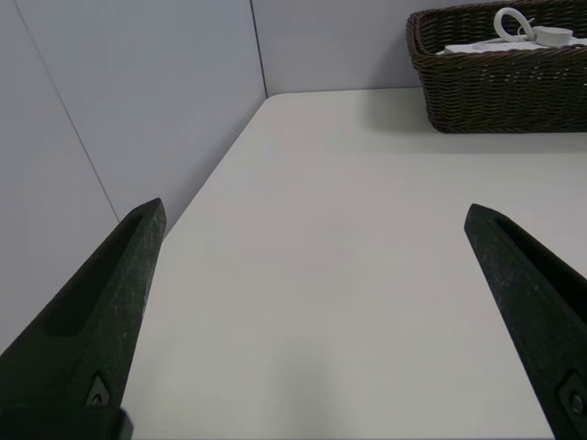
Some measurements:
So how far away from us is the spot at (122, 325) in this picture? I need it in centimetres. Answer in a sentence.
The depth of the spot at (122, 325) is 8.6 centimetres.
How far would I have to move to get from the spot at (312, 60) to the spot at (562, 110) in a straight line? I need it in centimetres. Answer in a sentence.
The vector from the spot at (312, 60) to the spot at (562, 110) has a length of 35.0 centimetres.
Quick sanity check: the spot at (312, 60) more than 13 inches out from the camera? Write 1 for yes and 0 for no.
1
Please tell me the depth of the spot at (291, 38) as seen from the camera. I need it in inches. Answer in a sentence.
In camera coordinates, the spot at (291, 38) has a depth of 24.4 inches.
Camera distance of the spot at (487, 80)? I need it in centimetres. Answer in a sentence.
Looking through the camera, the spot at (487, 80) is about 41.7 centimetres away.
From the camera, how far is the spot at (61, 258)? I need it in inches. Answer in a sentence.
From where the picture was taken, the spot at (61, 258) is about 11.5 inches away.
